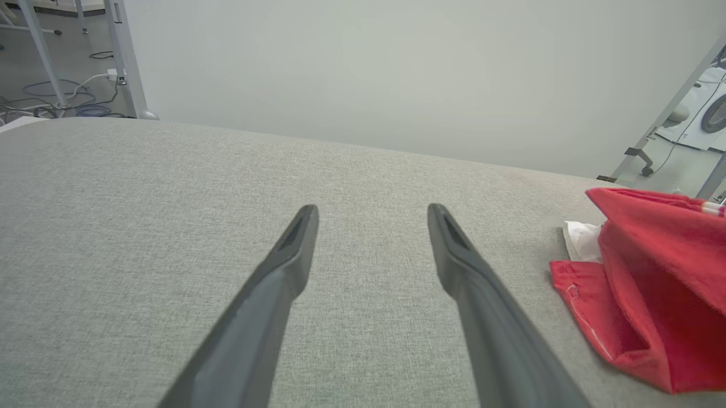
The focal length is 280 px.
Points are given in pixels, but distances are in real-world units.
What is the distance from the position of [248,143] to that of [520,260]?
0.343 meters

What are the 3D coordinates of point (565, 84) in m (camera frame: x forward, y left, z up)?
(0.582, -0.440, 0.238)

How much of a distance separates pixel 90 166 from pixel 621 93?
932mm

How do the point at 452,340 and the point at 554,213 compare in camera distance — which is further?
the point at 554,213

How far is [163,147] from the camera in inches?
12.33

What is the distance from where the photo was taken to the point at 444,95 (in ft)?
1.949

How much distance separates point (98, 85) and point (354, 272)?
1624 millimetres

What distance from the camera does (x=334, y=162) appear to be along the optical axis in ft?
1.169

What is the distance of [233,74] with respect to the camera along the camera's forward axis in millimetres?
564

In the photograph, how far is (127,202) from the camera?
0.766 ft

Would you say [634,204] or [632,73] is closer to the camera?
[634,204]

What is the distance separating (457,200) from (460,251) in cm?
26.7

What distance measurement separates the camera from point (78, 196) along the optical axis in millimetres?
230

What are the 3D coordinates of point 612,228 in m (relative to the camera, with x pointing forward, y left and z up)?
(0.236, -0.221, -0.030)

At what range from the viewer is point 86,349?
0.147m

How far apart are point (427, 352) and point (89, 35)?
2636 millimetres

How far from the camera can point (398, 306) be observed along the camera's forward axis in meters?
0.205

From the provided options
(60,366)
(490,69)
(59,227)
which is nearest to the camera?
(60,366)

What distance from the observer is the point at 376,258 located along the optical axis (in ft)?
0.773

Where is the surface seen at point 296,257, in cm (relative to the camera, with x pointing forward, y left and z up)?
(8.0, 1.9, -1.8)

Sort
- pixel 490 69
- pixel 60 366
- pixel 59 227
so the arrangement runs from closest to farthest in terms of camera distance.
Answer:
pixel 60 366 → pixel 59 227 → pixel 490 69

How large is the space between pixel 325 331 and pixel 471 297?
0.454 feet

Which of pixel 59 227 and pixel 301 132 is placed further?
pixel 301 132
